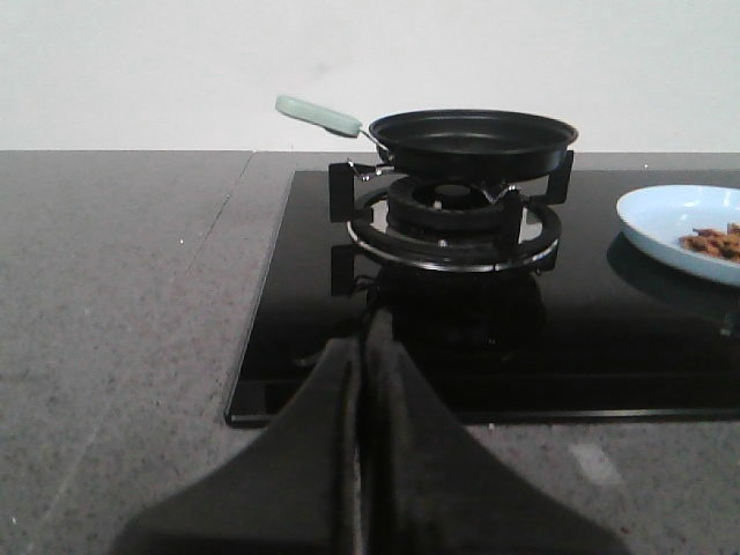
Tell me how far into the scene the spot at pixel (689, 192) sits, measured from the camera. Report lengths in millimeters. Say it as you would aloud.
Five hundred twenty-four millimetres.

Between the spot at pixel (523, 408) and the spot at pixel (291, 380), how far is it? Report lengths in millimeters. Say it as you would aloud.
One hundred nineteen millimetres.

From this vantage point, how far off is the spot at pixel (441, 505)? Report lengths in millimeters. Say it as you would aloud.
Sixty-two millimetres.

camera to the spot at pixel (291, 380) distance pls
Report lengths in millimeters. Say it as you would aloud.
Three hundred one millimetres.

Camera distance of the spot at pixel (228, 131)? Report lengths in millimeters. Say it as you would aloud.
Seven hundred twenty-four millimetres.

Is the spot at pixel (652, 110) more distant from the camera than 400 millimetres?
Yes.

